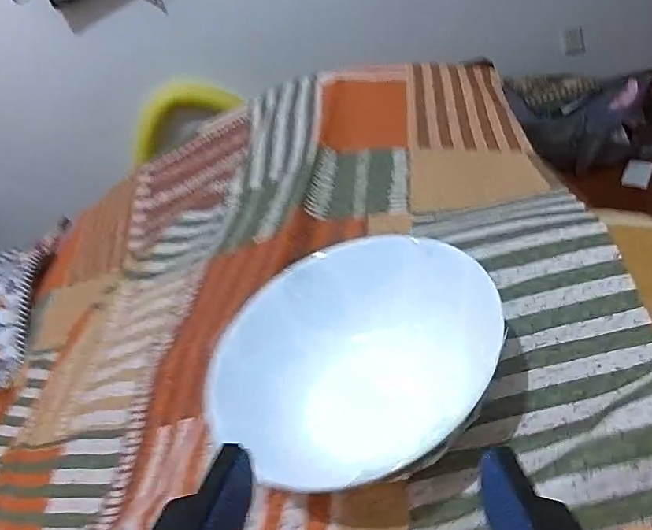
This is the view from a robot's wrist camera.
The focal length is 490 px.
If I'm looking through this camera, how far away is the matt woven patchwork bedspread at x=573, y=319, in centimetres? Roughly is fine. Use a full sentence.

Looking through the camera, the matt woven patchwork bedspread at x=573, y=319 is about 23 centimeters away.

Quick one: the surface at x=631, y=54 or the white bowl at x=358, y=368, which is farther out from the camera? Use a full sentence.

Of the pair the white bowl at x=358, y=368 and the surface at x=631, y=54, the one farther out is the surface at x=631, y=54.

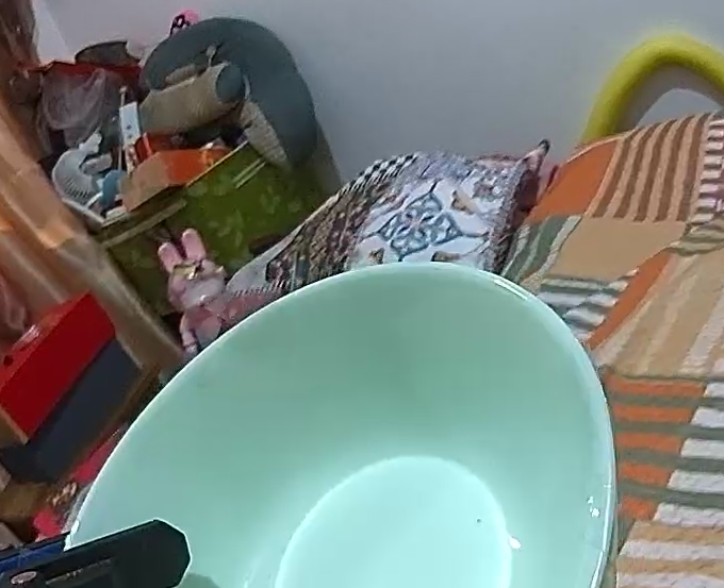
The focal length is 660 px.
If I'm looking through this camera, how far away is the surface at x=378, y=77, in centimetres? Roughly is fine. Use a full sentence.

Looking through the camera, the surface at x=378, y=77 is about 164 centimeters away.

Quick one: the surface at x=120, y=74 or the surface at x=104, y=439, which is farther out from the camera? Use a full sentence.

Of the pair the surface at x=104, y=439 and the surface at x=120, y=74, the one farther out is the surface at x=120, y=74.

